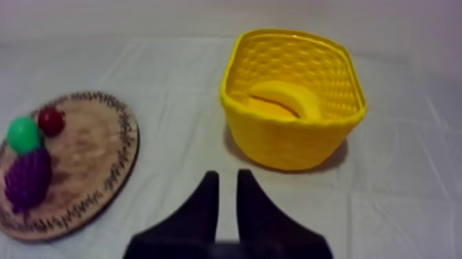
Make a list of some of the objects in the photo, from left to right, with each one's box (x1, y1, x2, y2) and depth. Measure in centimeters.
- round wooden board: [0, 92, 139, 241]; 36.4 cm
- purple toy grapes: [5, 146, 52, 214]; 27.5 cm
- green ball: [7, 117, 41, 155]; 32.4 cm
- red toy cherry: [38, 107, 65, 136]; 36.8 cm
- yellow basket: [220, 30, 367, 170]; 43.9 cm
- yellow banana: [248, 81, 321, 120]; 45.5 cm

